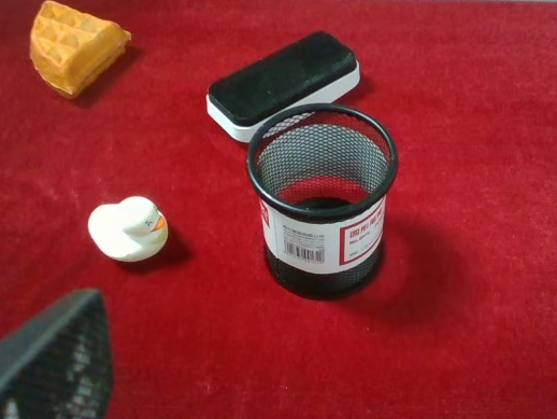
What's the actual width across the tiny white rubber duck figurine at pixel (128, 229)? Round it.
Answer: about 5 centimetres
